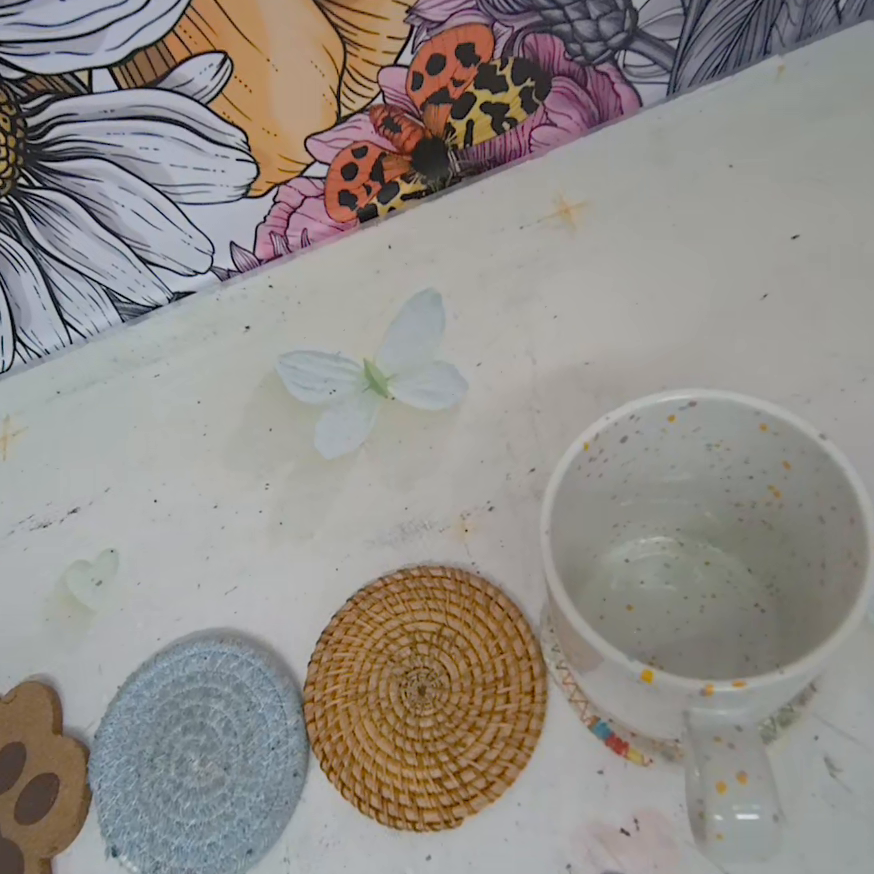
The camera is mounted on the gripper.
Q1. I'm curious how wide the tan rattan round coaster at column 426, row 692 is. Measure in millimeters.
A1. Around 105 millimeters.

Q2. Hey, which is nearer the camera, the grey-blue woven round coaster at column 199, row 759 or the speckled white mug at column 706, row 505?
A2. The speckled white mug.

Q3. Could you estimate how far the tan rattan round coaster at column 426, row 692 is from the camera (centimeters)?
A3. Around 29.3 centimeters.

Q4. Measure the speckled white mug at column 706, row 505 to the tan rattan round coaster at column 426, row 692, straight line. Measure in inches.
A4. Around 5.3 inches.

